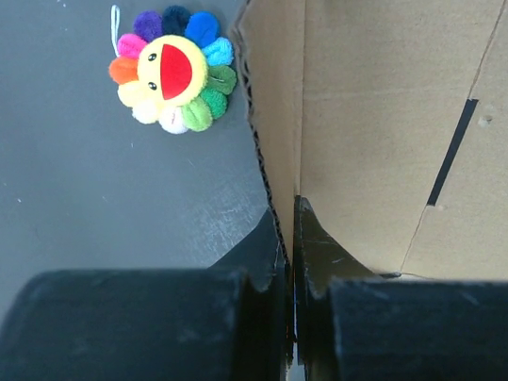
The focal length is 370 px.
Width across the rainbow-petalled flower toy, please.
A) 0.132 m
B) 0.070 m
B
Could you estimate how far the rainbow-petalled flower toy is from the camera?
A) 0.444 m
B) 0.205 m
B
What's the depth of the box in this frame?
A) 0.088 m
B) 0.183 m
B
